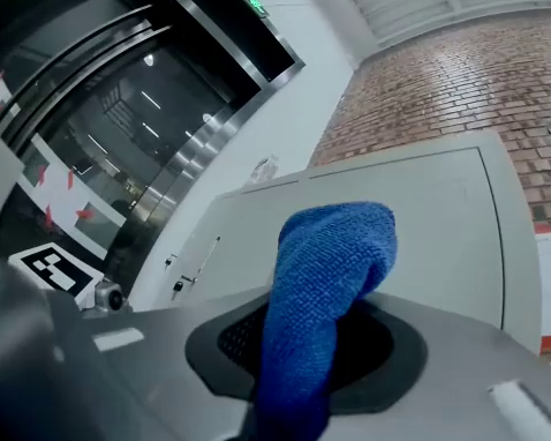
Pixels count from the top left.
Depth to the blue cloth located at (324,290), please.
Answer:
6.5 cm.
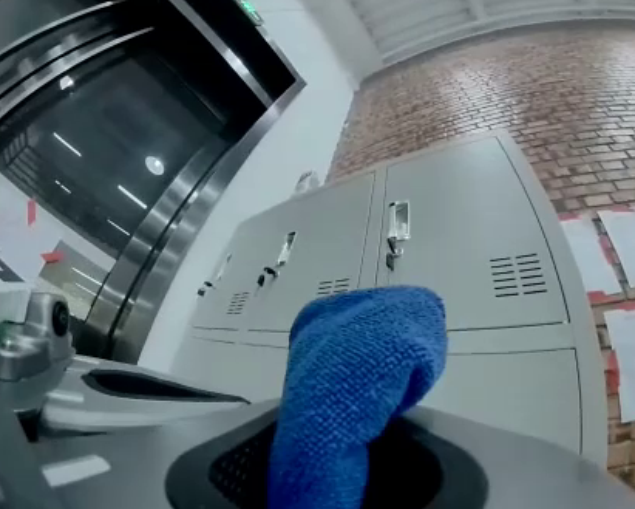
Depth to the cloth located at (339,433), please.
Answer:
5.4 cm.
